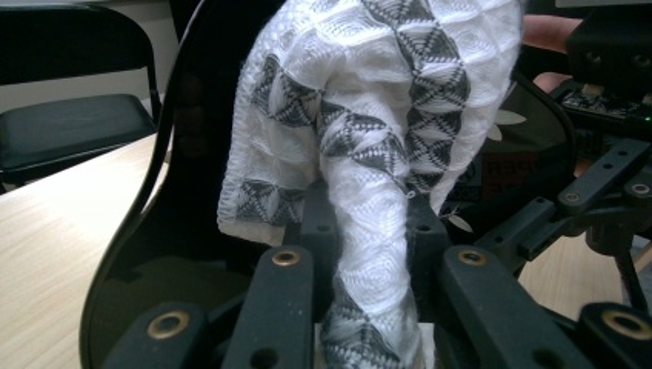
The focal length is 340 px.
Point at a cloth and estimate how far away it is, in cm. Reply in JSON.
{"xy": [374, 77], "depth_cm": 8.2}
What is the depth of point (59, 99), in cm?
112.9
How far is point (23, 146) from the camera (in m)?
0.873
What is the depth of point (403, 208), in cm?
8.0
